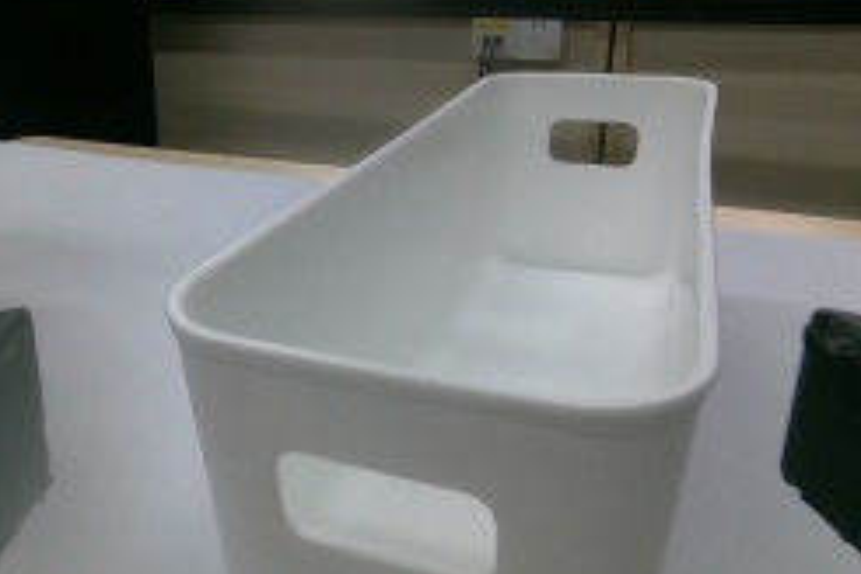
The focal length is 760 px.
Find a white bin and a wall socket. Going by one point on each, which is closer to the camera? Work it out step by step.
White bin: pixel (449, 344), depth ≈ 31.8 cm
Wall socket: pixel (526, 47), depth ≈ 145.6 cm
Depths: 31.8 < 145.6
Closer to the camera: white bin
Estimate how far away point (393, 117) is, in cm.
164.8
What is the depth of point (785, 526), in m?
0.225
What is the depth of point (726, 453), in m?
0.257
